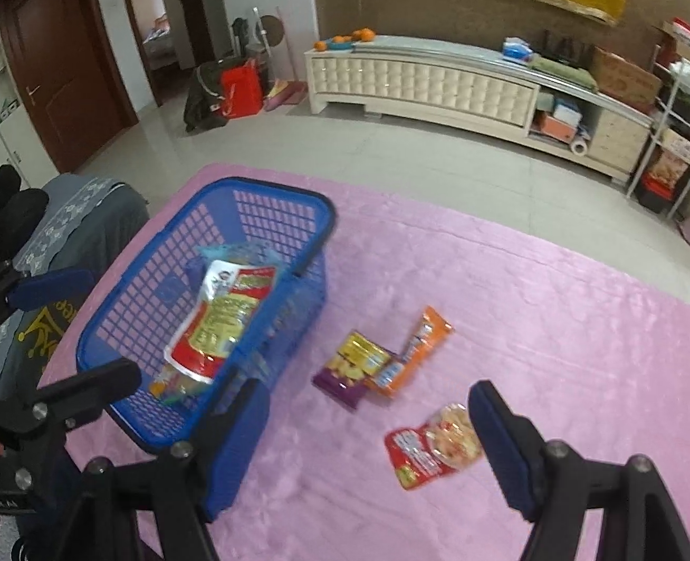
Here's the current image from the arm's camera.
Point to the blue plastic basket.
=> column 283, row 198
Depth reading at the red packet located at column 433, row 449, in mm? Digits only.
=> 266
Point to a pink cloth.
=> column 552, row 320
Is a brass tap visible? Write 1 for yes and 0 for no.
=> 0
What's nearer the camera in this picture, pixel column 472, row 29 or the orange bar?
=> orange bar
